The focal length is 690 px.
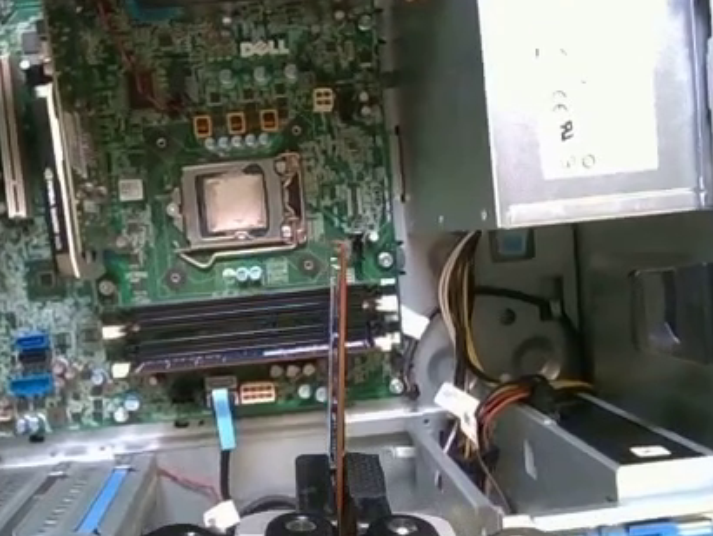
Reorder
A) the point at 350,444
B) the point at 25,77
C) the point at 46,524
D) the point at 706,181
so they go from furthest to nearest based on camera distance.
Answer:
1. the point at 350,444
2. the point at 25,77
3. the point at 46,524
4. the point at 706,181

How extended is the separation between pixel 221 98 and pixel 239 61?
0.022 metres

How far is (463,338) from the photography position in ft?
1.318

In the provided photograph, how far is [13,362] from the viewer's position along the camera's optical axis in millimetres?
364

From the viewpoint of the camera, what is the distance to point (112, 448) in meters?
0.382

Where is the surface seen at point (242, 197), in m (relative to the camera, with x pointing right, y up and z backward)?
(-0.063, 0.039, -0.376)

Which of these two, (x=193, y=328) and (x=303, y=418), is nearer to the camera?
(x=193, y=328)

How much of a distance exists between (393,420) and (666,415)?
147mm

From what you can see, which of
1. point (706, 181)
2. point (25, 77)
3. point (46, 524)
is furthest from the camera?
point (25, 77)

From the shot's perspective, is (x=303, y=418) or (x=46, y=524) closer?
(x=46, y=524)

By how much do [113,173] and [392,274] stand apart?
166mm

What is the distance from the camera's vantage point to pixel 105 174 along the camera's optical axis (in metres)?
0.359

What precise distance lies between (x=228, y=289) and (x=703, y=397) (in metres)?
0.234

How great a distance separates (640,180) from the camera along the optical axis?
10.27 inches

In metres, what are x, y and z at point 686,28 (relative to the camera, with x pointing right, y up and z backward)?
(0.117, 0.085, -0.261)

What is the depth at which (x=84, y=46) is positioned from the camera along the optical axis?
0.355 m

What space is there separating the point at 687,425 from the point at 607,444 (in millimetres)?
34

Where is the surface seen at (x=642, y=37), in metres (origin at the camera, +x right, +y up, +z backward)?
(0.101, 0.082, -0.259)

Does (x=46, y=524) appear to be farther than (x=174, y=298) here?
No

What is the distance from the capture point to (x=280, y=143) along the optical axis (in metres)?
0.383

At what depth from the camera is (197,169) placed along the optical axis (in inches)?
14.64

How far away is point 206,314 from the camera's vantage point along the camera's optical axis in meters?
0.374

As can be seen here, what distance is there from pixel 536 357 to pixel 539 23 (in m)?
0.222
